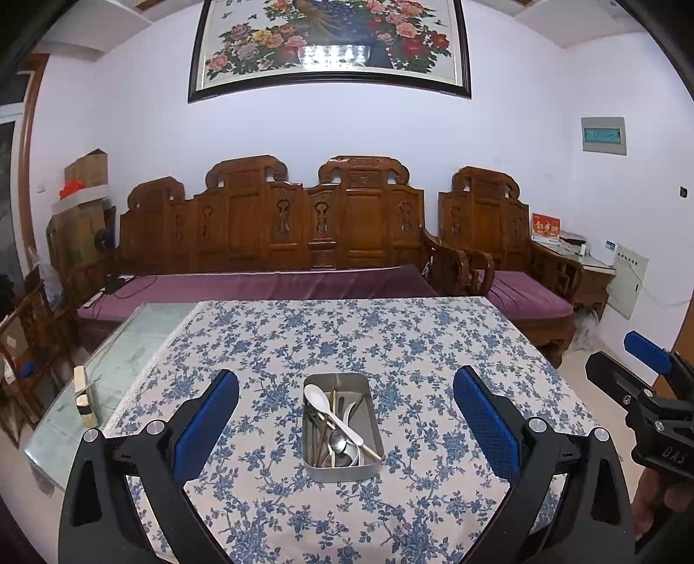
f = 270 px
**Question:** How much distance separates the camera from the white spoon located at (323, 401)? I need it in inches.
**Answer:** I'd say 17.9 in.

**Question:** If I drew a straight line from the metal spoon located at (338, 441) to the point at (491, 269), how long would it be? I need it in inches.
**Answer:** About 36.0 in.

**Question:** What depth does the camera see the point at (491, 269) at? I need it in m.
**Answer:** Looks like 0.980 m.

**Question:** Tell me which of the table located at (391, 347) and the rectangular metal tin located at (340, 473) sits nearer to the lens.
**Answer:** The rectangular metal tin, by the look of it.

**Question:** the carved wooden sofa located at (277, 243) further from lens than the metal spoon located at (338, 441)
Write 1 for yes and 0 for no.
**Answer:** 1

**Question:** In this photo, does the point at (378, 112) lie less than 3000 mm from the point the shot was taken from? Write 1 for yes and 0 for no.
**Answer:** 1

